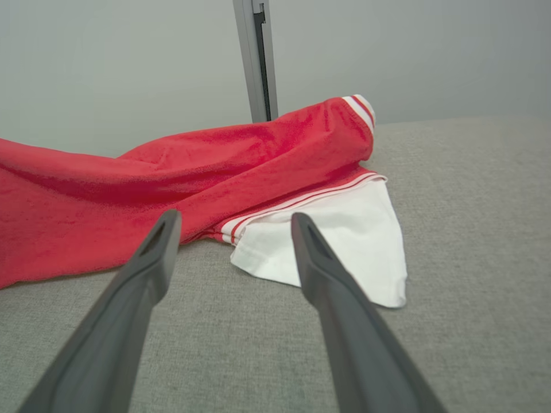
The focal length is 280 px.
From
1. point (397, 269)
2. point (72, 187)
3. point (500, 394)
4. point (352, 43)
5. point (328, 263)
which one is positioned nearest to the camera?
point (328, 263)

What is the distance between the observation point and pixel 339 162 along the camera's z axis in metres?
0.265

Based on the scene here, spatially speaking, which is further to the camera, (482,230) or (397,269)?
(482,230)

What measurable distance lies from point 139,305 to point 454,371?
0.168 m

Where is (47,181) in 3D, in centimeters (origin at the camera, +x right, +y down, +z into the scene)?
(-19.5, -2.2, 21.6)

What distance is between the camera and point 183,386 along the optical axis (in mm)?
155

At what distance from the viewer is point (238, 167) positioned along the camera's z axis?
0.252 m

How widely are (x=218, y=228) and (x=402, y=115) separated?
57.5 centimetres

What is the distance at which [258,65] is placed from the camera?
603 millimetres

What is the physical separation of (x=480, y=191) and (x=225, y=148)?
0.740 ft

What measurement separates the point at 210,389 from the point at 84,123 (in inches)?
31.66

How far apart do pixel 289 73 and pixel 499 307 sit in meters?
0.558

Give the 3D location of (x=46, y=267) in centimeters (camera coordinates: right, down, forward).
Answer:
(-19.5, 5.2, 21.4)

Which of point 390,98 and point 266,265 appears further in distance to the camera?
point 390,98

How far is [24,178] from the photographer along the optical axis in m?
0.212

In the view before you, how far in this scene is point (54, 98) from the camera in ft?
2.156

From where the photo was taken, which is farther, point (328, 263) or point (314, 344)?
point (314, 344)

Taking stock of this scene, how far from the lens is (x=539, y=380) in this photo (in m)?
0.151

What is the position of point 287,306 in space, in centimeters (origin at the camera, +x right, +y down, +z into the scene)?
(0.7, 6.5, 18.6)

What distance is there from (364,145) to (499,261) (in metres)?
0.134

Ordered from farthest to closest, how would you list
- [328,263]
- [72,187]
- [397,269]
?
[72,187]
[397,269]
[328,263]

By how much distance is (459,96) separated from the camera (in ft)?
2.014

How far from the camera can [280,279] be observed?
7.81 inches
